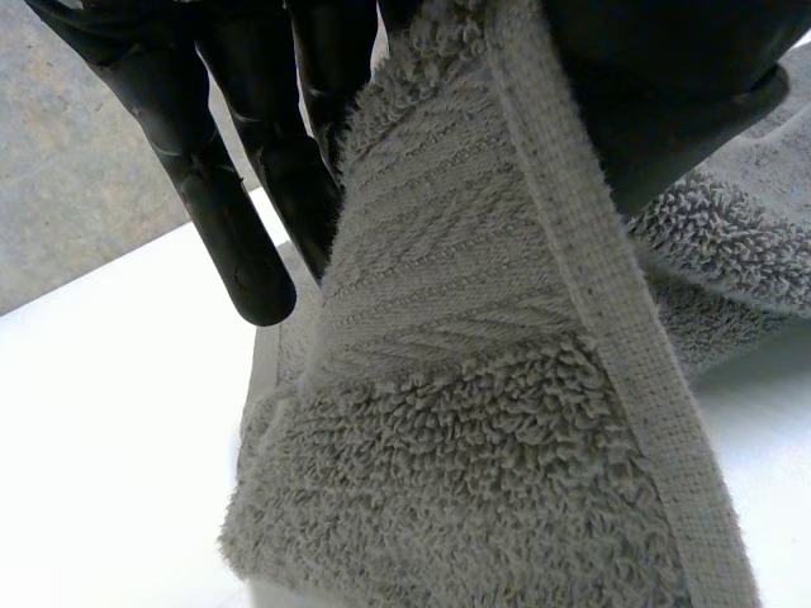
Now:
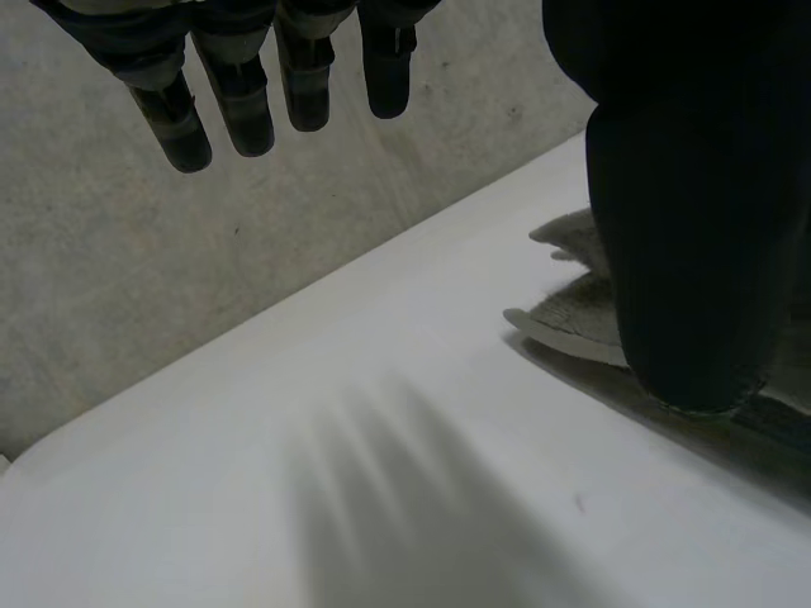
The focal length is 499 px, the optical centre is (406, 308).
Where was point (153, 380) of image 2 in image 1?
[69, 288]
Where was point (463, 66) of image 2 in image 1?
out of view
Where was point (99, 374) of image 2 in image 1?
[5, 280]
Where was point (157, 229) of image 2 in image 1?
[68, 123]
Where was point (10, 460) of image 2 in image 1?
out of view
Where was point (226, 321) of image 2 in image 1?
[149, 229]
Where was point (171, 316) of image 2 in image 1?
[87, 220]
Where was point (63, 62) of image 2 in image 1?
out of view
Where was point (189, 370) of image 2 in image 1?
[109, 277]
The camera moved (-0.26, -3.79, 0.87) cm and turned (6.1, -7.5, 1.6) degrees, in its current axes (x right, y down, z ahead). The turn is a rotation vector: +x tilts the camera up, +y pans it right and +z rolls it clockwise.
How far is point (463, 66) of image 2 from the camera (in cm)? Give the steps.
In image 1: out of view, so can't triangulate
Depth: about 66.5 cm
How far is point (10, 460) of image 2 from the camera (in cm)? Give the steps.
In image 1: out of view, so can't triangulate
Depth: about 57.9 cm
